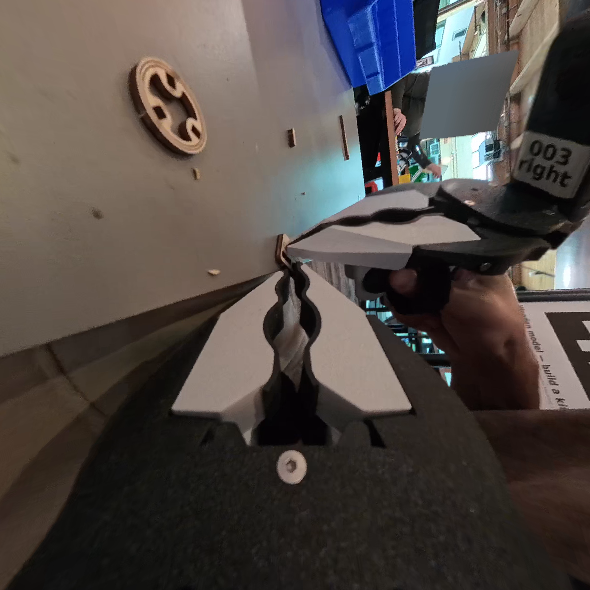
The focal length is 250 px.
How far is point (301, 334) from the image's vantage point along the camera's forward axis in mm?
167

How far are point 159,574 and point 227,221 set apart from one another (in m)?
0.097

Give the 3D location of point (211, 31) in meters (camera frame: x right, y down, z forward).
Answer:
(-0.035, -0.109, 0.102)

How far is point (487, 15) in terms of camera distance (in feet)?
15.850

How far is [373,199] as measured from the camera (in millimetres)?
162

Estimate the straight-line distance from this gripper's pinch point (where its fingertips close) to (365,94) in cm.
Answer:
210.7

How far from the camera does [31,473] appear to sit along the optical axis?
50 millimetres

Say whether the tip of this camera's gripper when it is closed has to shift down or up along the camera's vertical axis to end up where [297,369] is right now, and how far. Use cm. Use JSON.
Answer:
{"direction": "down", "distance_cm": 5.9}

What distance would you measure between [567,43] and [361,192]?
13.27 inches

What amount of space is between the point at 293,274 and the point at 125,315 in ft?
0.312

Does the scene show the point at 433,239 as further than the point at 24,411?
Yes

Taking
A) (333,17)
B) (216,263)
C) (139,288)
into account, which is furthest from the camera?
(333,17)

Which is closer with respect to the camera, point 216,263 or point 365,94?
point 216,263

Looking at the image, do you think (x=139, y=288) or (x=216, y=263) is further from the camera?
(x=216, y=263)

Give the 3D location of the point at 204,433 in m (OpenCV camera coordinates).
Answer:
(-0.022, 0.033, 0.059)

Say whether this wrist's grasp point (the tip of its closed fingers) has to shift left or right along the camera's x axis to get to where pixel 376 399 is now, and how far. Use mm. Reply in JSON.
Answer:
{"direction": "right", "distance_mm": 22}

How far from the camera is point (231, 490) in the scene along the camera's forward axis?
4.6cm

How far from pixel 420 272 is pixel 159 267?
135 millimetres

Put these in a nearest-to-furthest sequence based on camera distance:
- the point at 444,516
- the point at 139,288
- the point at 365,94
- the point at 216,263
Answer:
the point at 444,516
the point at 139,288
the point at 216,263
the point at 365,94

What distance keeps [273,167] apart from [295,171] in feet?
0.109

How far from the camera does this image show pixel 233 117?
0.112m

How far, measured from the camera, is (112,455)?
55 millimetres

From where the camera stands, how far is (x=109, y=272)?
2.39 inches

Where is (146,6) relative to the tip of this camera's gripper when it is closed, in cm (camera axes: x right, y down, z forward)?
(-4.5, -7.3, -7.7)

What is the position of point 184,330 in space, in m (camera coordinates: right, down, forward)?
(-0.039, 0.012, 0.088)

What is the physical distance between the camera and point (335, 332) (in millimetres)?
89

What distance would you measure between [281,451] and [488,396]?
0.237m
